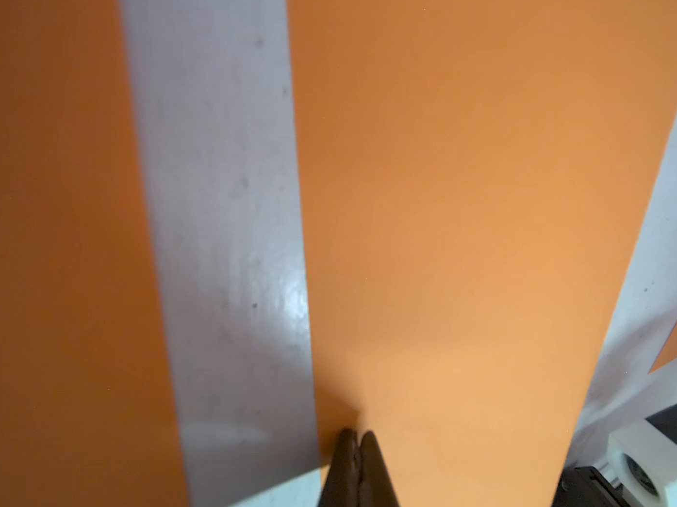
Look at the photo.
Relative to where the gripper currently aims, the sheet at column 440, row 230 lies 21 mm to the right and 60 mm up.
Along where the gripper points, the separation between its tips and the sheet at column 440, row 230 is 10 mm.
